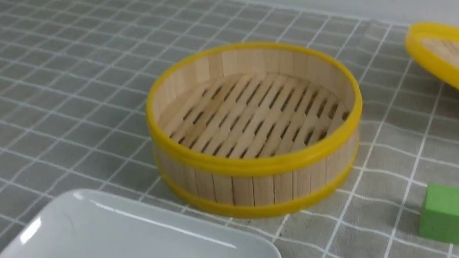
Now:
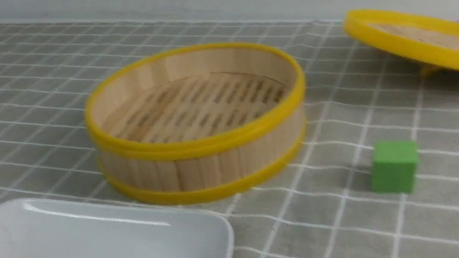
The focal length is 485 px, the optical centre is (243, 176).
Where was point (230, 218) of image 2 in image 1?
[278, 242]
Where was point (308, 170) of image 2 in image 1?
[356, 199]
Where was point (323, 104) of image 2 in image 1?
[376, 124]
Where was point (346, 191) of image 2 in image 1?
[393, 231]
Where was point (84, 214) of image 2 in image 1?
[141, 215]
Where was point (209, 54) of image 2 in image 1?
[271, 57]
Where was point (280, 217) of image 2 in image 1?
[327, 249]
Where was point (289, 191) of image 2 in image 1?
[337, 221]
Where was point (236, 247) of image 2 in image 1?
out of view
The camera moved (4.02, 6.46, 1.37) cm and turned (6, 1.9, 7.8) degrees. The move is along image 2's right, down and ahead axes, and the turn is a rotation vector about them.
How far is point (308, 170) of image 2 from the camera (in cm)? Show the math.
Match in image 1: (356, 199)
Lens distortion: small
Without the rotation = (356, 199) rotated by (-6, -1.9, -7.8) degrees = (346, 235)
Parallax in y = 235 - 170 = 65 px
Pixels from centre = 235 - 176 = 59 px
Depth = (focal length * move down - pixels from centre * move ahead) / parallax = (485 * 6.46 - 59 * 1.37) / 65 = (3133.1 - 80.83) / 65 = 3052.27 / 65 = 47.0 cm
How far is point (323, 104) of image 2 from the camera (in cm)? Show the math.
Match in image 1: (376, 124)
Lens distortion: small
Without the rotation = (376, 124) rotated by (-6, -1.9, -7.8) degrees = (353, 159)
Parallax in y = 159 - 104 = 55 px
Pixels from centre = 159 - 176 = -17 px
Depth = (focal length * move down - pixels from centre * move ahead) / parallax = (485 * 6.46 - (-17) * 1.37) / 55 = (3133.1 - (-23.29)) / 55 = 3156.39 / 55 = 57.4 cm
